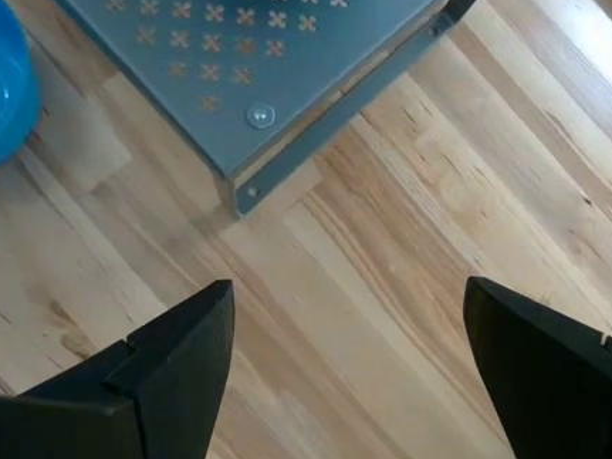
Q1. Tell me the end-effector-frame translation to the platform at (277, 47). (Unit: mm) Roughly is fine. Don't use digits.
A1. twenty-two millimetres left; fifty-five millimetres up; eighty-four millimetres forward

